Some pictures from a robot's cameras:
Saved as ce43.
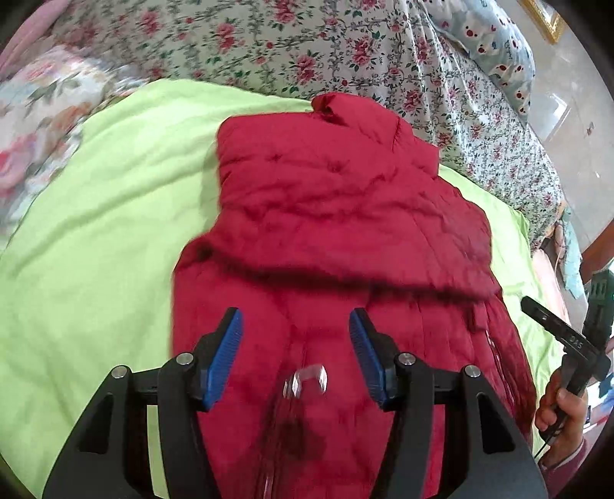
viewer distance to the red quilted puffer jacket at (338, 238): 18.5cm
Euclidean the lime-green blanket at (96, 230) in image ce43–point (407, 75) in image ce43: 52.8cm
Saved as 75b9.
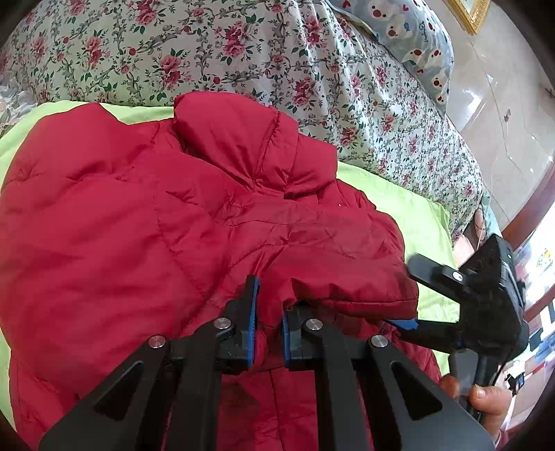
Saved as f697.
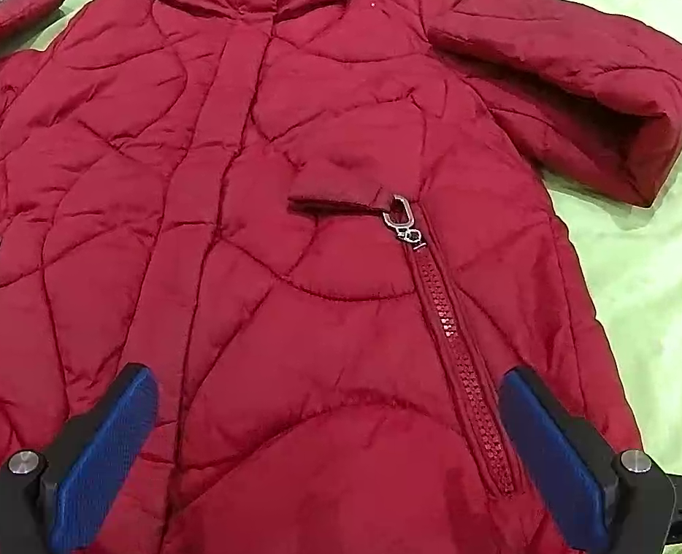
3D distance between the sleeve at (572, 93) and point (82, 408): 35.5cm
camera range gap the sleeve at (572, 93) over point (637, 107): 3.8cm
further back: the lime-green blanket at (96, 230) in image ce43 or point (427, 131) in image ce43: point (427, 131) in image ce43
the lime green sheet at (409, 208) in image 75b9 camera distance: 50.0cm
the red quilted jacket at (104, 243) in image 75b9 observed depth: 9.6cm
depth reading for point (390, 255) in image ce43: 19.1cm
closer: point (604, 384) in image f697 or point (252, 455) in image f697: point (604, 384) in image f697
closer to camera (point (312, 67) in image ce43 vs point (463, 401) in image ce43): point (463, 401) in image ce43
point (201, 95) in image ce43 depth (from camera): 29.1cm
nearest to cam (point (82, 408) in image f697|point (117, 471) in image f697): point (117, 471) in image f697
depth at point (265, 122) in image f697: 31.4cm
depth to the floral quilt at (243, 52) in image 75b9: 23.7cm
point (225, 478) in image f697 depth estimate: 18.2cm
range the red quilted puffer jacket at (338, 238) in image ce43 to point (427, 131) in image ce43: 43.0cm
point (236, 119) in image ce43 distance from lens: 22.7cm
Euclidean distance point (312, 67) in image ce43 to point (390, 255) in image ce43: 34.1cm
